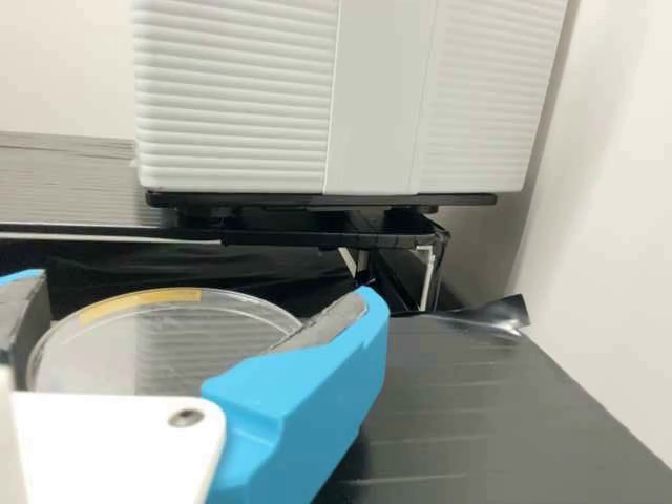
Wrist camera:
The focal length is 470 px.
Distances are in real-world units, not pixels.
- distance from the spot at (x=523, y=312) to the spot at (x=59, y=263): 0.697 m.
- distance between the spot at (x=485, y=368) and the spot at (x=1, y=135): 0.922 m.
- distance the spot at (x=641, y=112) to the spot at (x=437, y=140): 0.139 m.
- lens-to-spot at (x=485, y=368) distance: 0.198 m.
